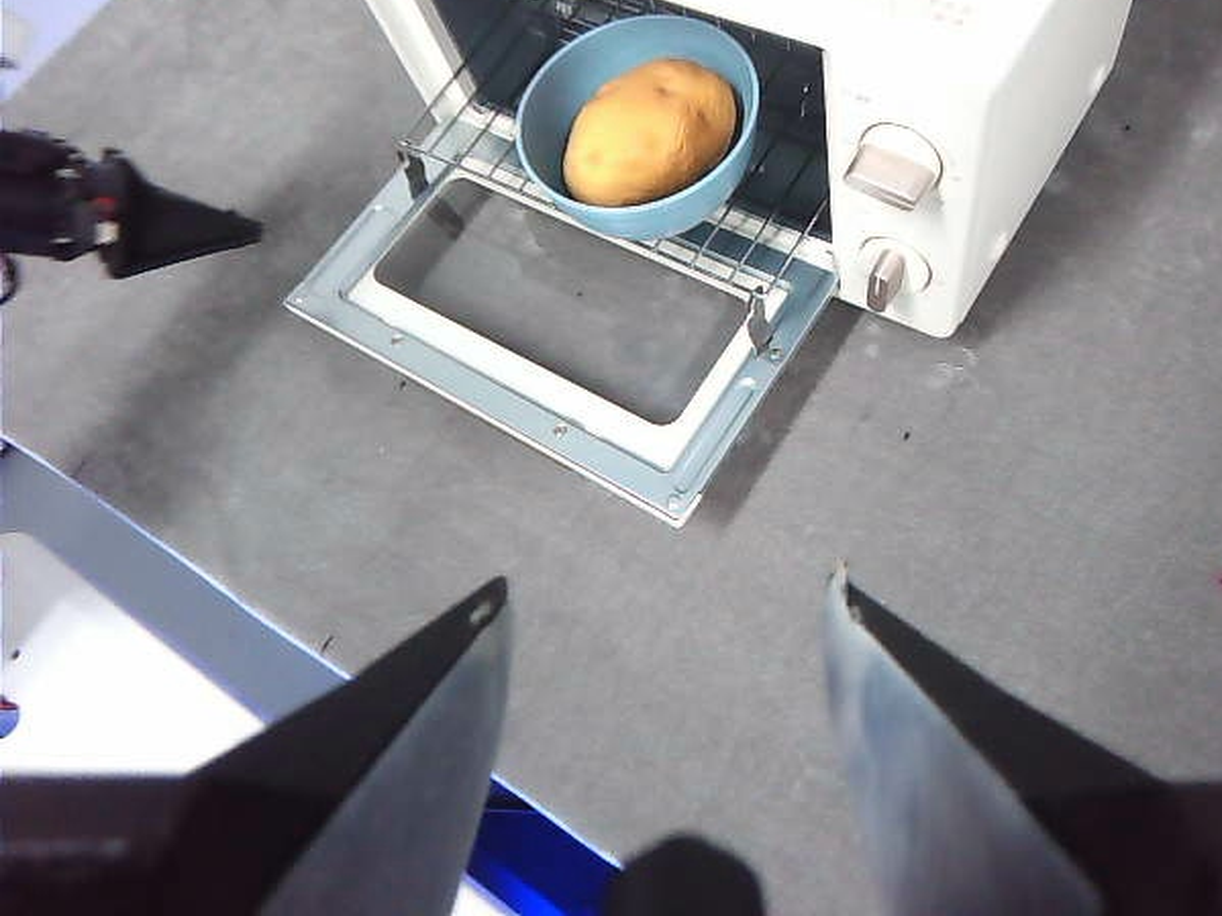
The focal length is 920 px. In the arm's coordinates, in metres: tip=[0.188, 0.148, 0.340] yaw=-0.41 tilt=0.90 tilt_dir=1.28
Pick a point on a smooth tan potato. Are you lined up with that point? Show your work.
Smooth tan potato: at (651, 131)
Where the gripper would land if lowered vertically: (766, 841)
Offset right in the picture ≈ -0.035 m
Offset up in the picture ≈ 0.289 m
Picture right, in the arm's axes = (cos(yaw), sin(yaw)) = (cos(-0.41), sin(-0.41)) = (0.917, -0.399)
Picture up, in the arm's axes = (-sin(yaw), cos(yaw)) = (0.399, 0.917)
Move = offset right × picture right + offset up × picture up = -0.035 × (0.917, -0.399) + 0.289 × (0.399, 0.917) = (0.083, 0.279) m
New position = tip + move = (0.188, 0.148) + (0.083, 0.279) = (0.271, 0.427) m
Distance to move = √(0.083² + 0.279²) = 0.291 m
Lined up (within 0.02 m)? 0.291 ≥ 0.02, so no
